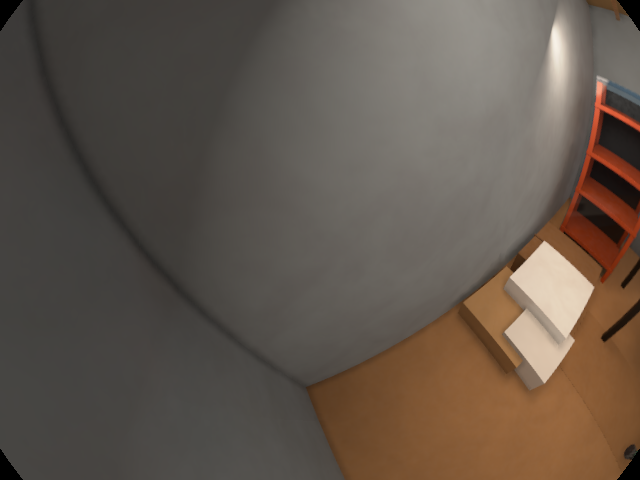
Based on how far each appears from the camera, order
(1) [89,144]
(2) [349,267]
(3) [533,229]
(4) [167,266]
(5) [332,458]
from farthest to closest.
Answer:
(3) [533,229]
(5) [332,458]
(2) [349,267]
(4) [167,266]
(1) [89,144]

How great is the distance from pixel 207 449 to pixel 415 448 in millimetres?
1275

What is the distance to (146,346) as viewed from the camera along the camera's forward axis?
1.085 feet

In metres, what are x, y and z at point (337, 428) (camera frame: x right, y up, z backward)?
(0.110, -1.189, -1.108)

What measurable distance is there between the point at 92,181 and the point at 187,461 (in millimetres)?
597

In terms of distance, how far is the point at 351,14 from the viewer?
0.314 meters

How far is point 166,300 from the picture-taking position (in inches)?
18.84

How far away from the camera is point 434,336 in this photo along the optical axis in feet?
4.574

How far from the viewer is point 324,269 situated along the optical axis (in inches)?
28.33

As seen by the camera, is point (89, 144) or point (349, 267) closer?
point (89, 144)

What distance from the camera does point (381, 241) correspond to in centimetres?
74.0

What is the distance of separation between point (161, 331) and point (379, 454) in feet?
4.552

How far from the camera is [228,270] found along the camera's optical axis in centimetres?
59.0

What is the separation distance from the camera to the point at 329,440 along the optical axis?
3.462 ft

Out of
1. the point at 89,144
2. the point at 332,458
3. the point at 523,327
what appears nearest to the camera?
the point at 89,144

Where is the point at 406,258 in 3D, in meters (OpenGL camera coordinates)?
(0.338, -0.072, -0.854)

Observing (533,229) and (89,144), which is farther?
(533,229)

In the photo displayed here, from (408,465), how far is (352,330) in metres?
0.984

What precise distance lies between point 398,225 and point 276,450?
34.36 inches

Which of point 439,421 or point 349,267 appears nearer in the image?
point 349,267

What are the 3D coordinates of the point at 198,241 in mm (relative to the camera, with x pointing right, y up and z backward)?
(-296, -4, -508)

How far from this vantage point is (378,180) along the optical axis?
1.949ft

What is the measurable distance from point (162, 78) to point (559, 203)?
3366mm
